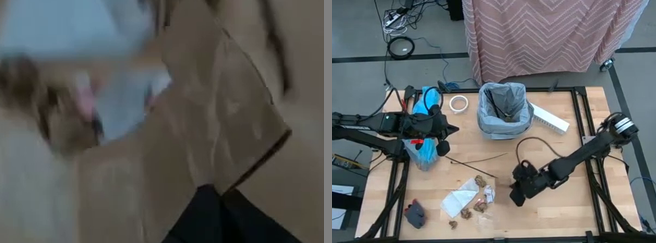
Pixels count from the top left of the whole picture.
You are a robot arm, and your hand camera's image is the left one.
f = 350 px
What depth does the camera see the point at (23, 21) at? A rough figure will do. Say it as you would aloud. Twelve inches
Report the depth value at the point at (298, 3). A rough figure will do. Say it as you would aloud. Eight inches
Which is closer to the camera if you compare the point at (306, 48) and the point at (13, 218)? The point at (306, 48)
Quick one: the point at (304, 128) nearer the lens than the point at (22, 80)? Yes
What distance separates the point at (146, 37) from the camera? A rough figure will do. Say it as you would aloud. Ten inches
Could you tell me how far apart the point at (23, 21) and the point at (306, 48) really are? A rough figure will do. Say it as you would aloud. Nine inches
